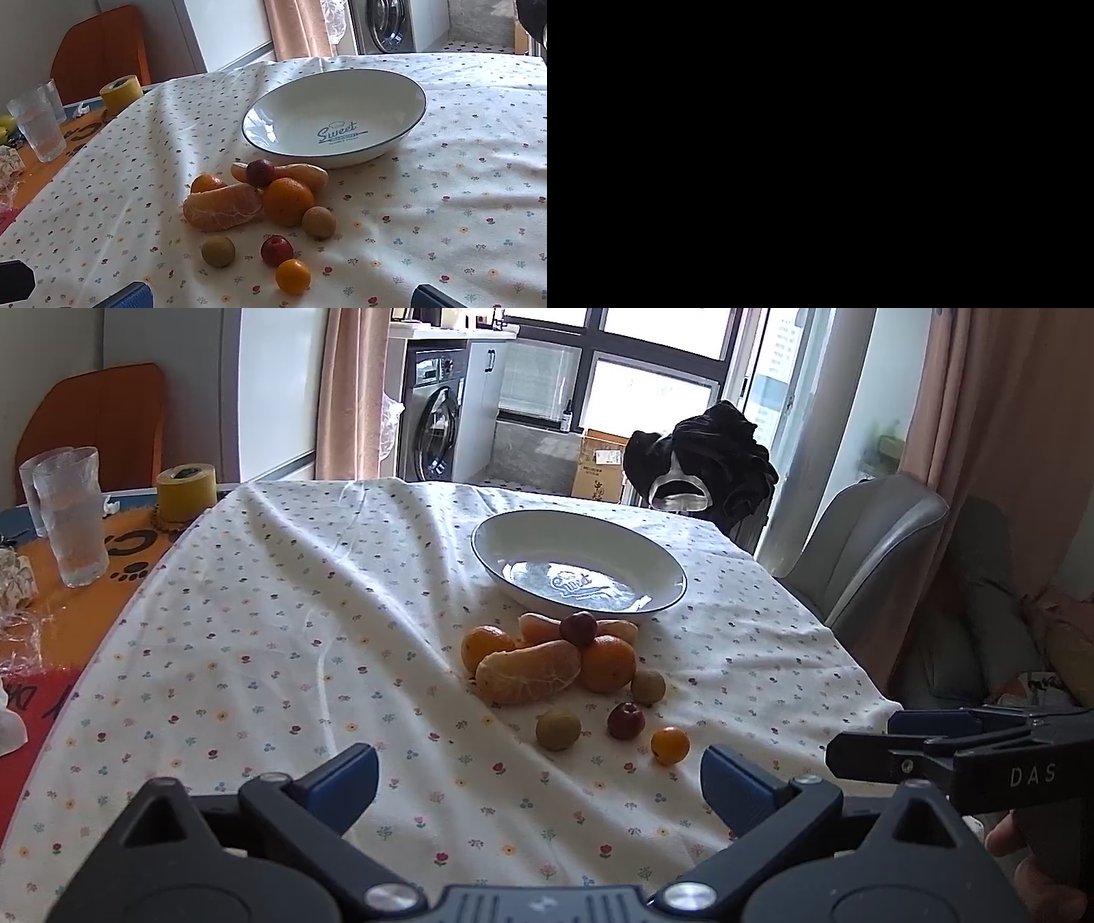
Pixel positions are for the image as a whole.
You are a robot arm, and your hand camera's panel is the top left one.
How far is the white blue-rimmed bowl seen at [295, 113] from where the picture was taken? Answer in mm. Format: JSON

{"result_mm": 497}

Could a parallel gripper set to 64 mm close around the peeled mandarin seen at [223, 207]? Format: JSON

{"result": true}

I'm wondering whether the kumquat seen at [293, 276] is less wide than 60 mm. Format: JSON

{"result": true}

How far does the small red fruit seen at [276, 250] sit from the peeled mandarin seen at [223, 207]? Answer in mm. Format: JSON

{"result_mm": 72}

